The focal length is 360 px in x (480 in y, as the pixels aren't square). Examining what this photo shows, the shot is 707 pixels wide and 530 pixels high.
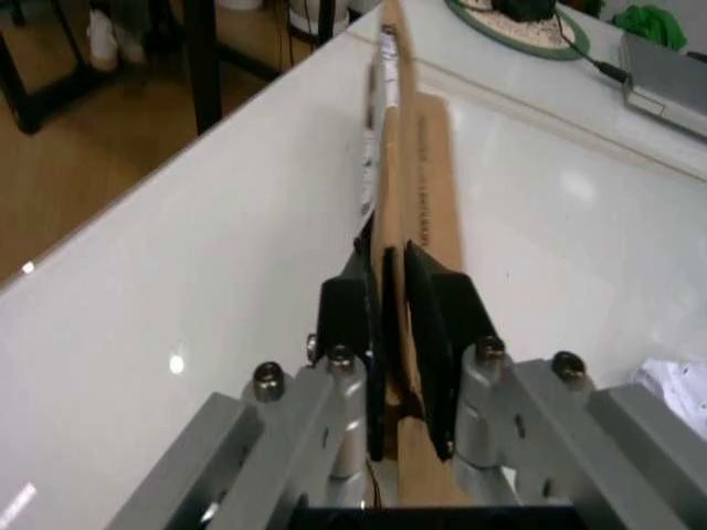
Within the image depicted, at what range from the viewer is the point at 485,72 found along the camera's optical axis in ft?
1.199

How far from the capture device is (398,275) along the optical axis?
0.424 ft

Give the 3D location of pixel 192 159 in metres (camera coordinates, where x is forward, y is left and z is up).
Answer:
(0.223, 0.101, 0.051)

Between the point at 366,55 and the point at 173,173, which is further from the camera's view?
the point at 366,55

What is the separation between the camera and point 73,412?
0.138 metres

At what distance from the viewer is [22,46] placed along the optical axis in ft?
4.952

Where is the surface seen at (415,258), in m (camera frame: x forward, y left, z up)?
(0.125, -0.022, 0.002)

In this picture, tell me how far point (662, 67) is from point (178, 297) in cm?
55.5

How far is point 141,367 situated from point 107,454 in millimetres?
28

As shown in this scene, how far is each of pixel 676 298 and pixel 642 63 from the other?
1.005ft

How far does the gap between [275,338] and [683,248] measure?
0.303 m

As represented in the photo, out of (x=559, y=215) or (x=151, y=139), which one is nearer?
(x=559, y=215)

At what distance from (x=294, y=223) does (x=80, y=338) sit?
111 millimetres

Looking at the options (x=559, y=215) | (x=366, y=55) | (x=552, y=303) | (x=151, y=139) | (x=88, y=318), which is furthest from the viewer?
(x=151, y=139)

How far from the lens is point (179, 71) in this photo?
1.673 m

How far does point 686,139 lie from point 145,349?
19.86 inches

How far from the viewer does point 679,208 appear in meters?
0.296

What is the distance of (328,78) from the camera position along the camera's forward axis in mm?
304

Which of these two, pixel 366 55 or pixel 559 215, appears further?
pixel 366 55

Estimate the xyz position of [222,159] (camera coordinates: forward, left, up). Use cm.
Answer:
(22.9, 8.4, 5.2)

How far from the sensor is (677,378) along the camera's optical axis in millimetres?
198

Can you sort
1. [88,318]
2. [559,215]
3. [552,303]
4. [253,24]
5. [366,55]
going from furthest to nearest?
[253,24]
[366,55]
[559,215]
[552,303]
[88,318]

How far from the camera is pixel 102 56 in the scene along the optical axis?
1421 mm
